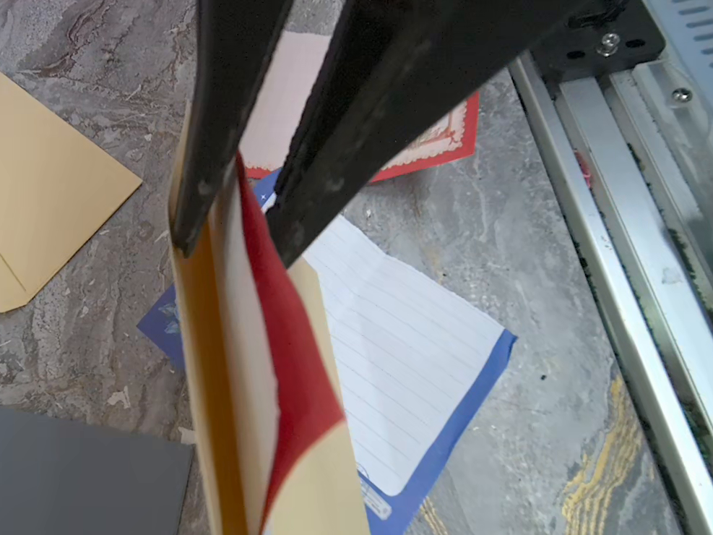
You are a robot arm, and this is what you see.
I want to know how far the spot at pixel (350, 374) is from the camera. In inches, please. 10.4in.
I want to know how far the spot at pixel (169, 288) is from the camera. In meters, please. 0.255m.
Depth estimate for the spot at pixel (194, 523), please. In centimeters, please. 22.6cm.
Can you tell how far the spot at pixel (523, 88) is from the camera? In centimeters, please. 35.6cm.
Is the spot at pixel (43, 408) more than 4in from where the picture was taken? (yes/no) Yes.
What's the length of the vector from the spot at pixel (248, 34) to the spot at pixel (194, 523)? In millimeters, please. 223mm.
